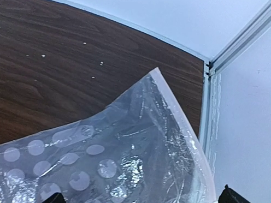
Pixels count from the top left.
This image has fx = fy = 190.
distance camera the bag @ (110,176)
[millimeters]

approximately 234 millimeters

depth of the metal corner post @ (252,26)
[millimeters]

approximately 320 millimeters

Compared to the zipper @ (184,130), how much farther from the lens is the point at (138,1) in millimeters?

approximately 110 millimeters

